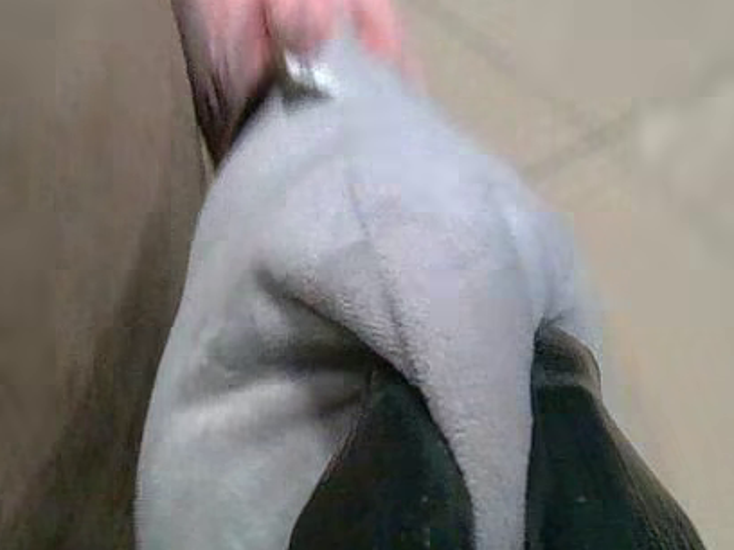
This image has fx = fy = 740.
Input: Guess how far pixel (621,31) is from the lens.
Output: 89.6 centimetres.
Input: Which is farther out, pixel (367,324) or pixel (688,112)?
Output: Pixel (688,112).
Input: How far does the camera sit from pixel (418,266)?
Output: 7.8 centimetres.
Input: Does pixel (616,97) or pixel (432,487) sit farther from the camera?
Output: Pixel (616,97).
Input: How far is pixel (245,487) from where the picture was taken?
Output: 10.0 centimetres.
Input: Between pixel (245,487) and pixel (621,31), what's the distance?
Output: 92.3 centimetres.
